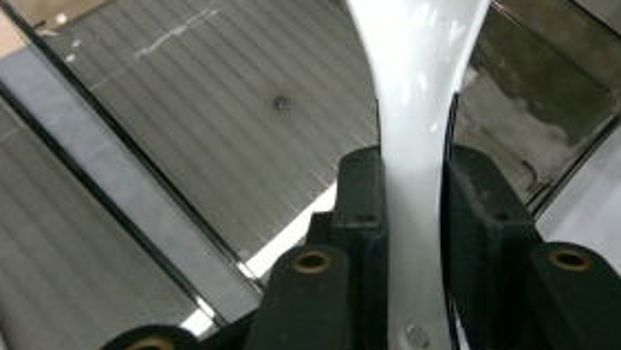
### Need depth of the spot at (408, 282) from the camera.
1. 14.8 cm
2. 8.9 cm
2

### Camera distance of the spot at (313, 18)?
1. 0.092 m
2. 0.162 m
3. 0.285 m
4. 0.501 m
3

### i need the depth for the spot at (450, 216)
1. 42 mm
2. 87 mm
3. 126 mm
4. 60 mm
2

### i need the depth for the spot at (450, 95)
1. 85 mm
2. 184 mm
1

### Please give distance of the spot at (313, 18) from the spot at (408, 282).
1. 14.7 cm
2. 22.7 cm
2

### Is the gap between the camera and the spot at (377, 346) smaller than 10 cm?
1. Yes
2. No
1

